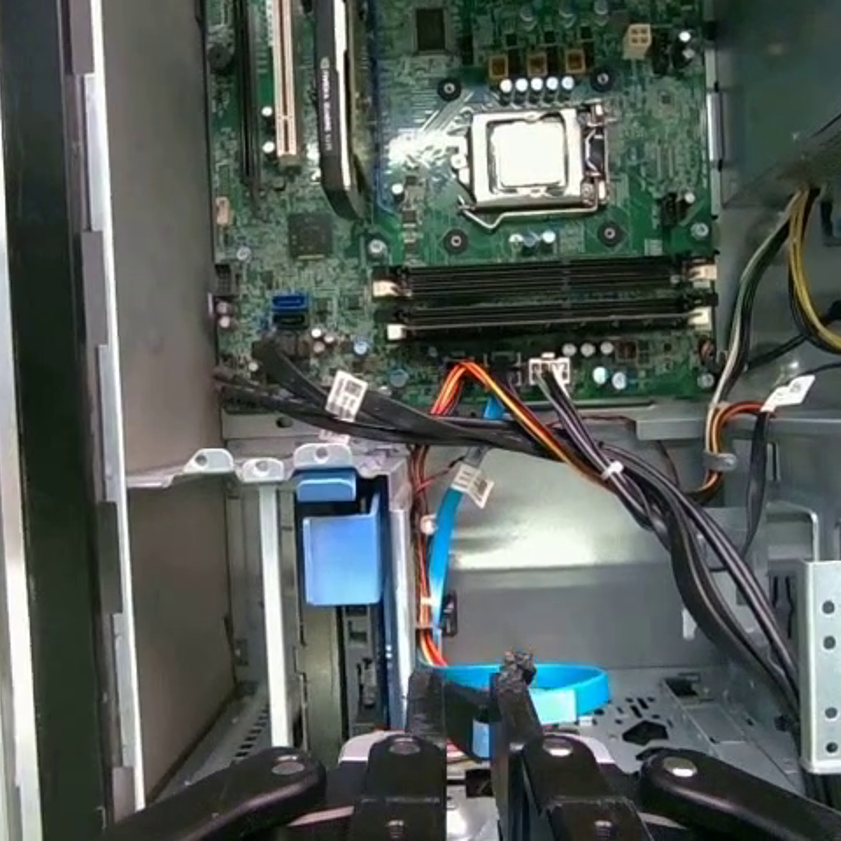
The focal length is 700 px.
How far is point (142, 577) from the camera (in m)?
0.25
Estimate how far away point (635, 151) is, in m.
0.33
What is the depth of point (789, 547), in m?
0.34
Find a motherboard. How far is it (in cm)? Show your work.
Position in the image: (454, 179)
Edge pixels: (214, 203), (710, 203)
Size in the image = 710 - 214 = 496 px
Real size ~ 24.1 cm
Distance from the camera = focal length * real size / size in the image = 700 * 24.1 / 496 = 34.0 cm
